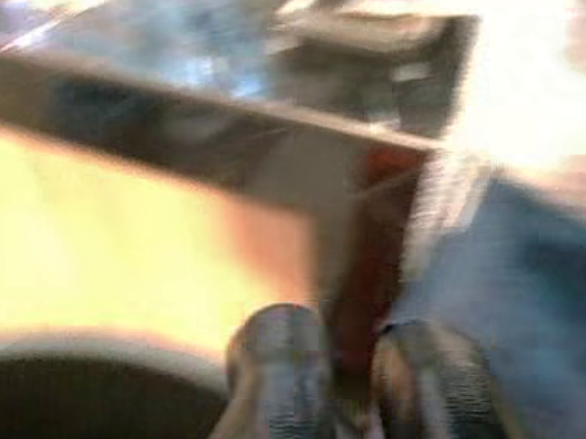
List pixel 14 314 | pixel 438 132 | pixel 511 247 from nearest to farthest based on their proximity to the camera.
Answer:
pixel 511 247
pixel 438 132
pixel 14 314

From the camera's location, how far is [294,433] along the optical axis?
63mm

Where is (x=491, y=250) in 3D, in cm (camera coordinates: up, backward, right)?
(-1.6, -31.9, 10.3)

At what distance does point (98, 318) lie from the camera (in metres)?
0.770

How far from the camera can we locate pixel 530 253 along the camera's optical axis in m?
0.296

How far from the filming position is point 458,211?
0.366 m

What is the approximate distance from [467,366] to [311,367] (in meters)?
0.019

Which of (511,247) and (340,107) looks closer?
(511,247)

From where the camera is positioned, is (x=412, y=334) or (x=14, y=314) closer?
(x=412, y=334)

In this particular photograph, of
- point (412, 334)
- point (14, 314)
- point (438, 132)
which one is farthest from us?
point (14, 314)

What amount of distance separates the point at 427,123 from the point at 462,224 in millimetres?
93

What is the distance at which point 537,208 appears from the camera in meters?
0.276

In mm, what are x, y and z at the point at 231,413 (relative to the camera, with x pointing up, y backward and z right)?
(-23, -72, -7)

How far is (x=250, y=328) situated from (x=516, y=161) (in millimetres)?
207

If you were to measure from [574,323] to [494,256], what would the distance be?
0.166ft

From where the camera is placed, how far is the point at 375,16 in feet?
1.477

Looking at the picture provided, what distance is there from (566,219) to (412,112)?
0.172m

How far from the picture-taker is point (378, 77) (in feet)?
1.458

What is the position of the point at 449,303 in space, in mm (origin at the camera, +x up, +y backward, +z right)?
(-52, -373, 95)

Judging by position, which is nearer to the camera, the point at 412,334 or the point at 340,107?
the point at 412,334

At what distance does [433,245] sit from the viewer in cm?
40.4

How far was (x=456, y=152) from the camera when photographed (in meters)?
0.386

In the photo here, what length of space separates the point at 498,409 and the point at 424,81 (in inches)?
15.52
